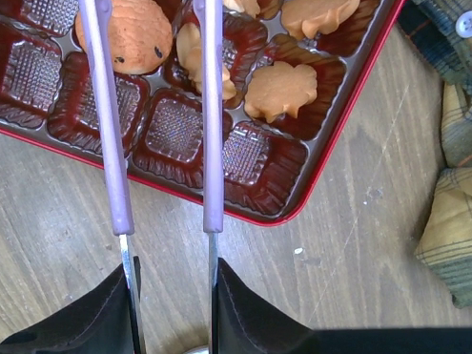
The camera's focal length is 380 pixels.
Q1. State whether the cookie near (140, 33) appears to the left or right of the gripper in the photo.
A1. Left

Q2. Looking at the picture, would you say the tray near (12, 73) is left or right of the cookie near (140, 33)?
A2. Left

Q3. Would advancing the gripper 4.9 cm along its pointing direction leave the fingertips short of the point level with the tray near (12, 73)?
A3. Yes

